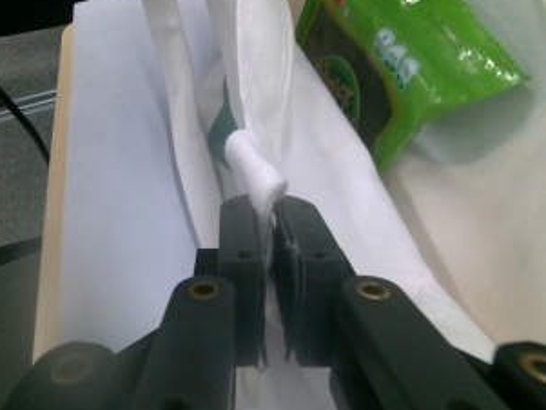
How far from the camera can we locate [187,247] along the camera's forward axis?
0.260 m

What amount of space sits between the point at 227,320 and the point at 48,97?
140.7 cm

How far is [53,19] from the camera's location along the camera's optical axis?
3.822 ft

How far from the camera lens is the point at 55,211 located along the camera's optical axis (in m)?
0.282

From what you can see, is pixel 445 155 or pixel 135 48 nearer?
pixel 445 155

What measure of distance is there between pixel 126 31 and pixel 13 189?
3.008 ft

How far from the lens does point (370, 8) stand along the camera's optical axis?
0.241 metres

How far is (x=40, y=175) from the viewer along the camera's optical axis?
1.071m

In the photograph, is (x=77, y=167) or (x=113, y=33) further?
(x=113, y=33)

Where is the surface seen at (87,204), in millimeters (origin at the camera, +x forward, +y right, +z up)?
(279, -138, 1)

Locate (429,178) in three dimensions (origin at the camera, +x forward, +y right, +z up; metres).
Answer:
(0.255, 0.096, 0.016)

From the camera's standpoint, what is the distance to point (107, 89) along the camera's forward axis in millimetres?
333

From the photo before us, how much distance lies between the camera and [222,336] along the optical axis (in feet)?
0.194

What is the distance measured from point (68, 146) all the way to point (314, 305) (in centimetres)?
29.5

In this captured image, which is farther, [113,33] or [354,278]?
[113,33]

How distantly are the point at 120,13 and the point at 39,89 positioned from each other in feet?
3.533

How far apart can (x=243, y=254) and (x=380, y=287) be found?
27 millimetres

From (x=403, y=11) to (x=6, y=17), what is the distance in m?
1.346

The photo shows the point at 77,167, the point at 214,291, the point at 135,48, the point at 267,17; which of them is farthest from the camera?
the point at 135,48

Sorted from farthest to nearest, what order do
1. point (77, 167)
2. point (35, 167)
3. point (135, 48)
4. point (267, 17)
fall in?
point (35, 167)
point (135, 48)
point (77, 167)
point (267, 17)

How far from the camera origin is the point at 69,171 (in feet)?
0.962

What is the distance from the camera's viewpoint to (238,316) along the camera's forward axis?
0.080m

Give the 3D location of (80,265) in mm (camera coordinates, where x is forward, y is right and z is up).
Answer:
(255, -131, -42)
